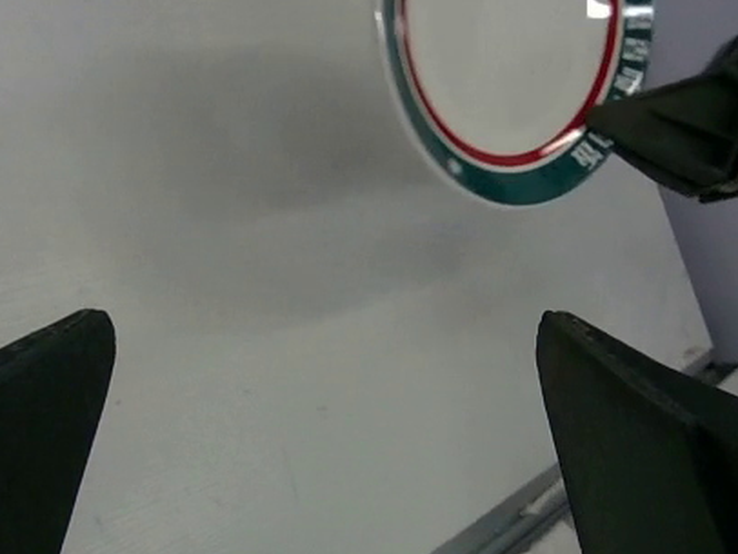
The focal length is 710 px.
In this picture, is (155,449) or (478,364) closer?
(155,449)

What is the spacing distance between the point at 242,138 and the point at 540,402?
313mm

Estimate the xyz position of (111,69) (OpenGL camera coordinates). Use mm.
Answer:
(-146, 117, -393)

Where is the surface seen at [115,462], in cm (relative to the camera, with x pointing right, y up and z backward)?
(-12.6, -9.2, -35.1)

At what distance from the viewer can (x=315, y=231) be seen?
462 mm

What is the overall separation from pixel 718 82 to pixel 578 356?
32.1cm

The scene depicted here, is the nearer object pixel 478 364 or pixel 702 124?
pixel 702 124

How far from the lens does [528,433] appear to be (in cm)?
55.4

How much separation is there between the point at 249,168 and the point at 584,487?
1.149ft

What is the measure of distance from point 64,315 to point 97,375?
229mm

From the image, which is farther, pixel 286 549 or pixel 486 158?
pixel 286 549

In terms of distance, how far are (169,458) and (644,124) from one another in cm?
30.8

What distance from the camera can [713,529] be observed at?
0.082 metres

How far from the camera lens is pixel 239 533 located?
385 millimetres

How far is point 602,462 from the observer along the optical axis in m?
0.116

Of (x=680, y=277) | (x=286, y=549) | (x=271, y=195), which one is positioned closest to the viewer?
(x=286, y=549)

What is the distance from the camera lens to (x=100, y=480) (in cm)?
34.5

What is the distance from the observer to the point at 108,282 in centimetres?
36.7

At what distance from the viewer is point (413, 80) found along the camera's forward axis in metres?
0.311

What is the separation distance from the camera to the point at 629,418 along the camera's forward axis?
0.104 metres

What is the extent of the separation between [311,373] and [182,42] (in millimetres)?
218

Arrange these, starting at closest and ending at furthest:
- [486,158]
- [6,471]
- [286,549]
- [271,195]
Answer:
[6,471], [486,158], [286,549], [271,195]

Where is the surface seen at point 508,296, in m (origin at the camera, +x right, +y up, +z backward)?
(0.111, -0.016, -0.573)
